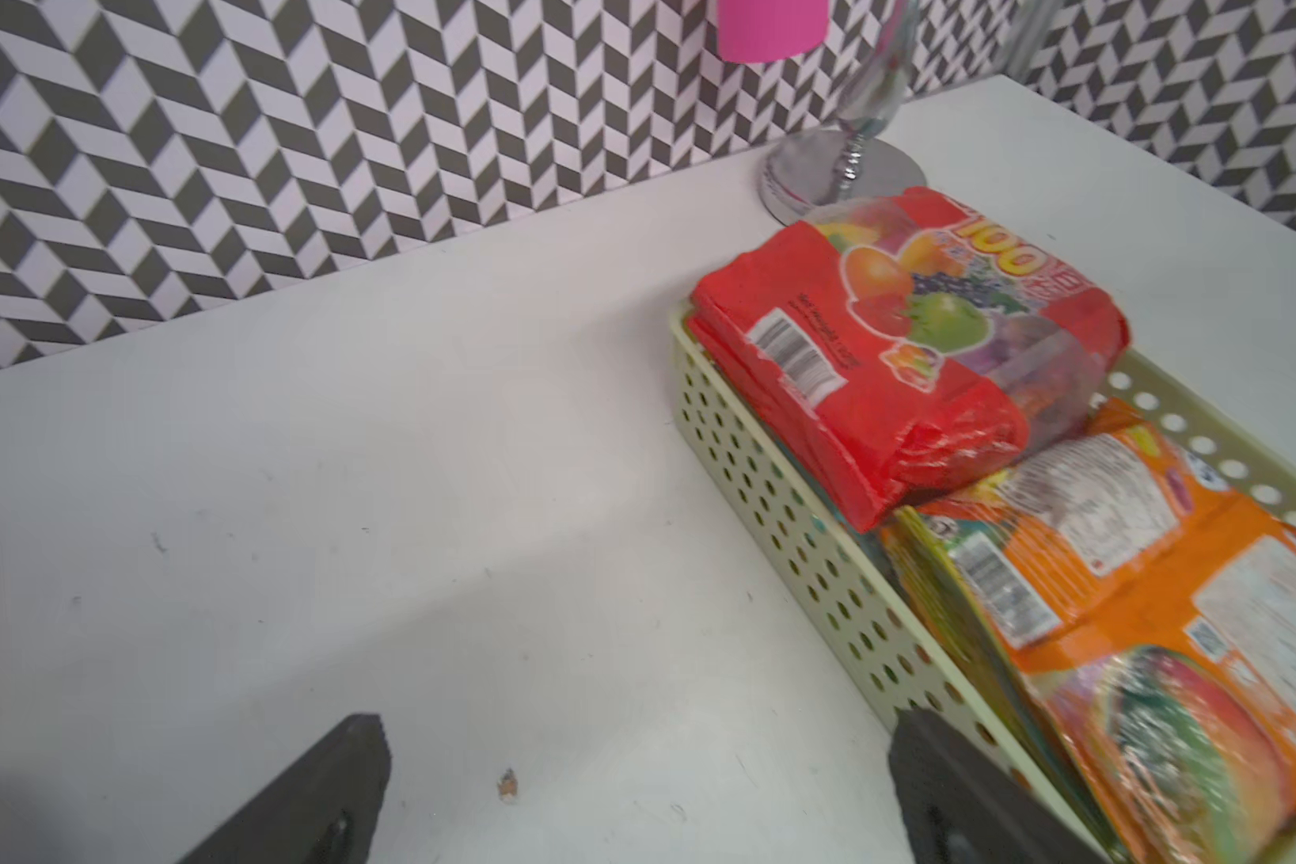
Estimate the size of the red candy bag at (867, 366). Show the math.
True span: about 16.6 cm
Opposite edges: (769, 426), (1049, 255)
Apparent span = sqrt((1049 - 769)^2 + (426 - 255)^2) = 328 px
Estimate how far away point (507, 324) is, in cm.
40.5
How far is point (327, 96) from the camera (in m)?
0.364
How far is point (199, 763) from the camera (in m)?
0.241
